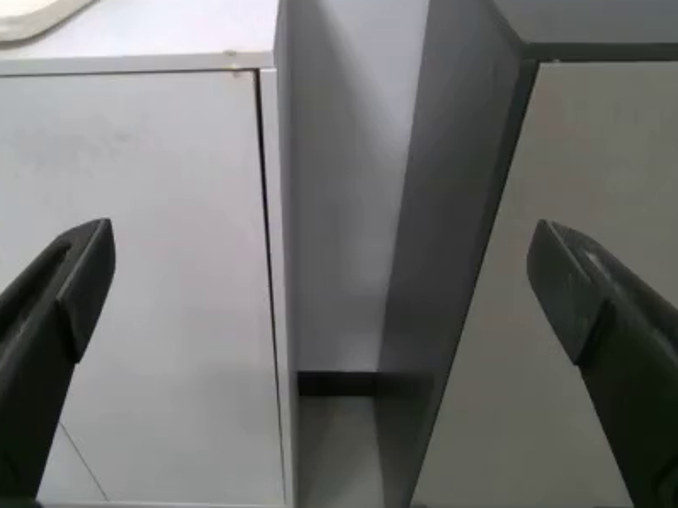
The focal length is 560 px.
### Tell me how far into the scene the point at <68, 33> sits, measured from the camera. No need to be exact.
approx. 39 centimetres

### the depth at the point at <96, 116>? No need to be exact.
approx. 40 centimetres

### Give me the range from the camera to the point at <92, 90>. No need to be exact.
approx. 39 centimetres

